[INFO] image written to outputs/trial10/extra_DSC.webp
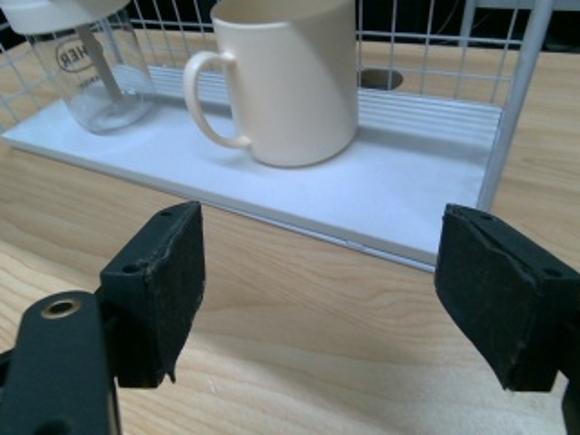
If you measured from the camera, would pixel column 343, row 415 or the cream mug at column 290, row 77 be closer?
Pixel column 343, row 415, I think.

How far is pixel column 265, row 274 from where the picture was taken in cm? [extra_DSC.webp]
22.1 centimetres from the camera.

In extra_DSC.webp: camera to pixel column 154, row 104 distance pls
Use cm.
I'd say 34.0 centimetres.

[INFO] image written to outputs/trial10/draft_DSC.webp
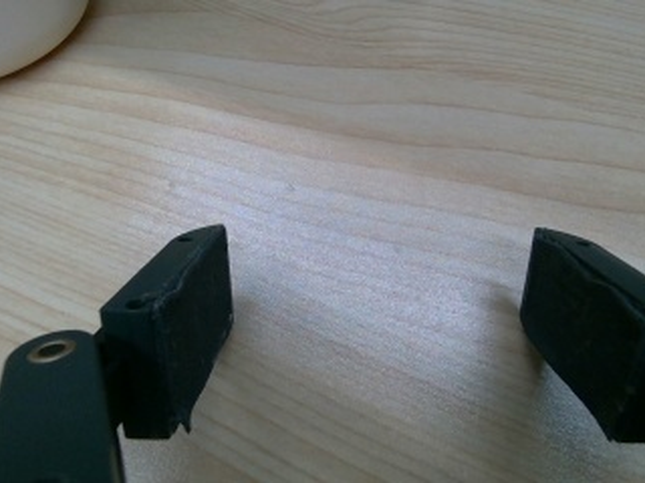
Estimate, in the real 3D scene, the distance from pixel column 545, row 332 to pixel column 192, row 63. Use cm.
It comes to 13.4 centimetres.

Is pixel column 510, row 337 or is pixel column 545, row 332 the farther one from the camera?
The more distant is pixel column 510, row 337.

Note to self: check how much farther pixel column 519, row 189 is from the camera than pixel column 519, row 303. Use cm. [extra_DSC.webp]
Pixel column 519, row 189 sits 17.1 centimetres further back.

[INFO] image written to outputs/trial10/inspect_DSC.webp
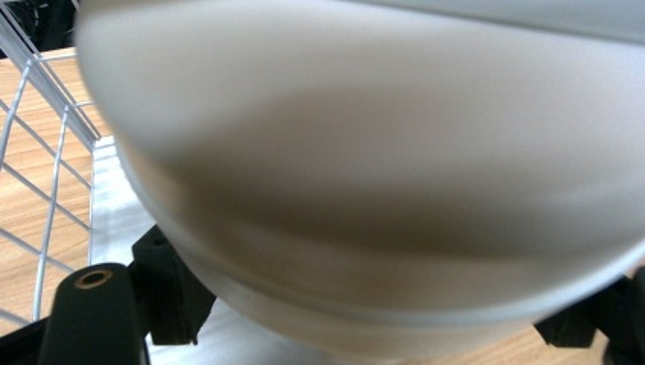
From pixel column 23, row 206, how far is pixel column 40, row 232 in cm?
Estimated: 2.2 centimetres.

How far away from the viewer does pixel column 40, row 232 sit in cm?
Looks like 16.4 centimetres.

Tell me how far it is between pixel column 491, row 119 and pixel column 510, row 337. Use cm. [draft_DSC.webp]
Close to 6.9 centimetres.

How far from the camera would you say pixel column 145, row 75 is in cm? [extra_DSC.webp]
That's 31.7 centimetres.

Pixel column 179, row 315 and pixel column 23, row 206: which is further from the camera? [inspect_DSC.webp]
Pixel column 23, row 206 is deeper.

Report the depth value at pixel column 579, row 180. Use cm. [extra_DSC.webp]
Roughly 24.0 centimetres from the viewpoint.

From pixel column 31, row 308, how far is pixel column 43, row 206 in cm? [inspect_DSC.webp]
Somewhere around 5.7 centimetres.

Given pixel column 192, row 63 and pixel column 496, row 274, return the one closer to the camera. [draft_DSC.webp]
Pixel column 496, row 274 is nearer.

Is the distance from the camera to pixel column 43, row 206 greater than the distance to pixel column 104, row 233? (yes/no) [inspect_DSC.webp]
yes

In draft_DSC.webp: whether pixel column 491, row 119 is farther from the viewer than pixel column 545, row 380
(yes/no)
yes

